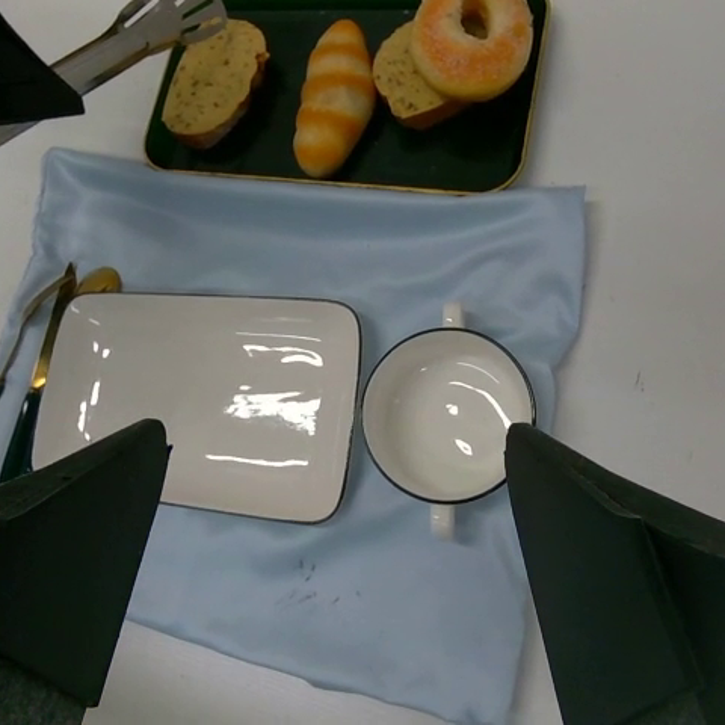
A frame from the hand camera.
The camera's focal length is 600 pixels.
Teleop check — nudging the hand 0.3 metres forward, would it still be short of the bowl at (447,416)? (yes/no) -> no
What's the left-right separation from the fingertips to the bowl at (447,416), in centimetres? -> right by 6.4 centimetres
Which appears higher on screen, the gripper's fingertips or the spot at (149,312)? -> the spot at (149,312)
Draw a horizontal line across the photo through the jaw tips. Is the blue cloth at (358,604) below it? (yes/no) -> yes
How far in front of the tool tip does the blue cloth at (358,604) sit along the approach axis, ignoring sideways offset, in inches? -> 1.8 inches
